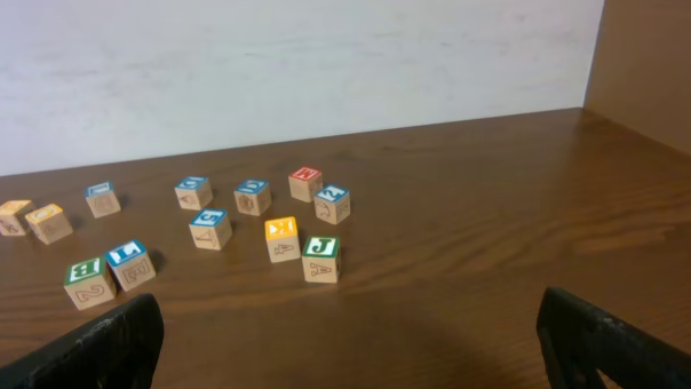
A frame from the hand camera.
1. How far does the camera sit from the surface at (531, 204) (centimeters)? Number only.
41.6
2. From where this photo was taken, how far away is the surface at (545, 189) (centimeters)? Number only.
43.9
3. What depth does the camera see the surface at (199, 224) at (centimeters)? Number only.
37.2
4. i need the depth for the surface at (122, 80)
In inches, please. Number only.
20.7
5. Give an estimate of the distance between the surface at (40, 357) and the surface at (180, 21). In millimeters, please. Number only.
542
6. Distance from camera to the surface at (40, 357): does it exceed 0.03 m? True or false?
True
